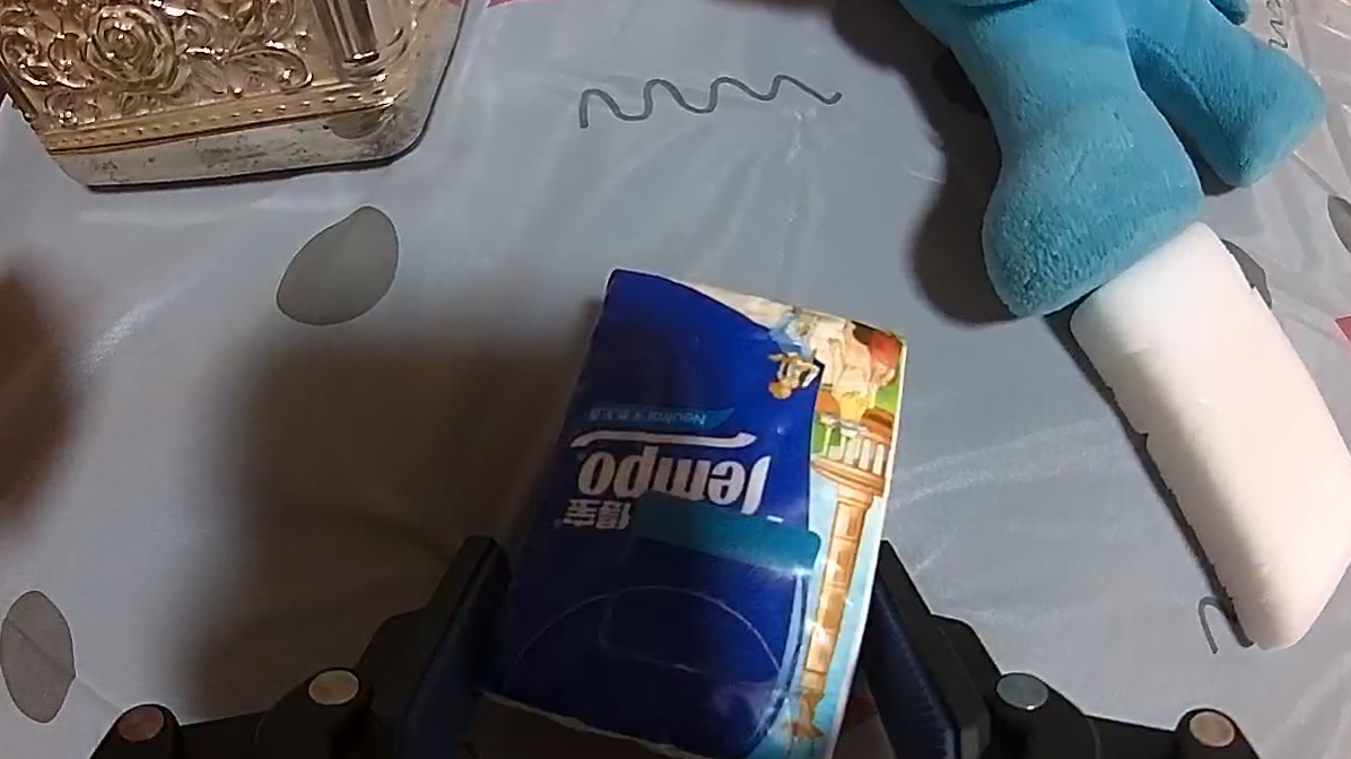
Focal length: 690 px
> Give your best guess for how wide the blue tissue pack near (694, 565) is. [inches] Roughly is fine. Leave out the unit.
2
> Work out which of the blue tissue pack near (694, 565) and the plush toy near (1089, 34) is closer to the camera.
blue tissue pack
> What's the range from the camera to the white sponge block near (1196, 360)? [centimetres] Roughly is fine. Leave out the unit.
12
